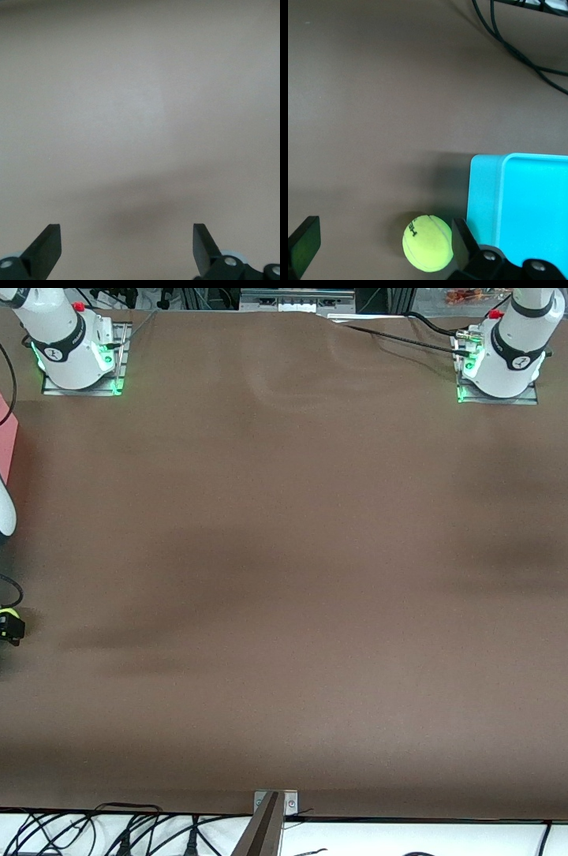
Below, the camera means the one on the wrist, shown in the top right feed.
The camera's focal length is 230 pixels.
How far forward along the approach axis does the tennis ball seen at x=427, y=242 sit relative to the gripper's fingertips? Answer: ~7.5 centimeters
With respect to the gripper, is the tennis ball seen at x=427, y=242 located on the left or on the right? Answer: Right
